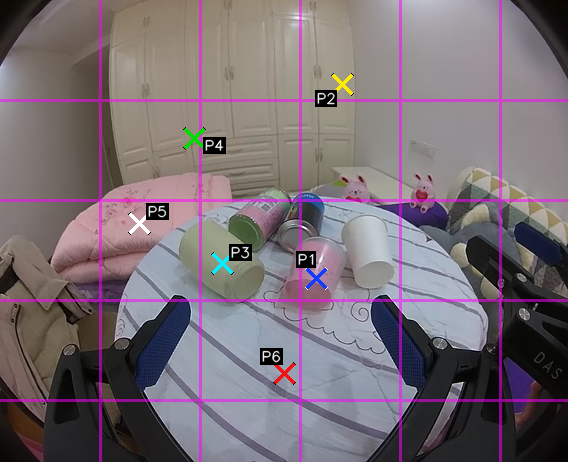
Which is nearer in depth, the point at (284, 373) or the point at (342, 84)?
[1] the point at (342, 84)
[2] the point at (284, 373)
2
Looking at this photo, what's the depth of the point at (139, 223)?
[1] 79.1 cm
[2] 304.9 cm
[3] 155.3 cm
1
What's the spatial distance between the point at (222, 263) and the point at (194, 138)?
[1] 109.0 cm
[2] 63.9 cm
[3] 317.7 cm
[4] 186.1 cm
4
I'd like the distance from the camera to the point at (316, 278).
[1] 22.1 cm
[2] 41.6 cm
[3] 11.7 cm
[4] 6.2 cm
1
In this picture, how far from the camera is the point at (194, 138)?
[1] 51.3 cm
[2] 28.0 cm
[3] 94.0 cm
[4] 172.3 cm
4
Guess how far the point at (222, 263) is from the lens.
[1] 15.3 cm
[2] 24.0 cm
2
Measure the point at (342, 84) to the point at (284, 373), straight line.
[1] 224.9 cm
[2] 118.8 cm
1
